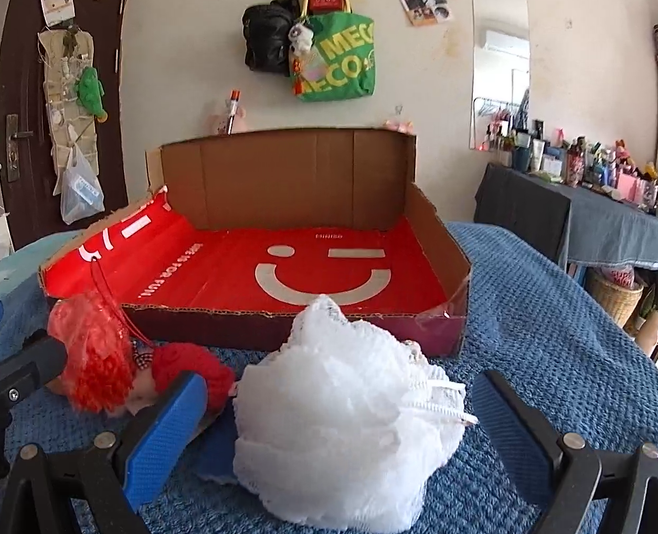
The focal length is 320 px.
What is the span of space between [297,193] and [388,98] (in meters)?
1.07

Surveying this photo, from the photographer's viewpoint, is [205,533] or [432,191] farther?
[432,191]

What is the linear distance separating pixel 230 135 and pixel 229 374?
34.3 centimetres

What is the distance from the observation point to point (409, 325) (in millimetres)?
188

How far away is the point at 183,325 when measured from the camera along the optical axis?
7.95 inches

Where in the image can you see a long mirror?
(500, 64)

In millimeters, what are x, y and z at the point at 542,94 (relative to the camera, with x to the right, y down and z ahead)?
(1008, -843, 1126)

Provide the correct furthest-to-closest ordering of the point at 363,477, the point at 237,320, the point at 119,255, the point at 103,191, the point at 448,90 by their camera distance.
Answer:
the point at 103,191 > the point at 448,90 > the point at 119,255 > the point at 237,320 > the point at 363,477

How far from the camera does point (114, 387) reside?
144 mm

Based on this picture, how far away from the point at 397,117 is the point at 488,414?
1.40 meters

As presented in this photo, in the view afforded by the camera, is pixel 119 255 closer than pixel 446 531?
No

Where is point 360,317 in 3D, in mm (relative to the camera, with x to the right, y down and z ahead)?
(18, 29, 184)

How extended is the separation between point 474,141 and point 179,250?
135.5cm

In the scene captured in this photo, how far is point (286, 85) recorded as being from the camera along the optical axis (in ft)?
4.08

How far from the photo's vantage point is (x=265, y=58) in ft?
3.49

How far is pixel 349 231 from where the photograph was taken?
1.426 feet

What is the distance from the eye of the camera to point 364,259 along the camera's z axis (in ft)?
1.18

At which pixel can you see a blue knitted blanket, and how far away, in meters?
(574, 336), 0.214 meters

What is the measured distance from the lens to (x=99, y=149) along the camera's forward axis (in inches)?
47.75
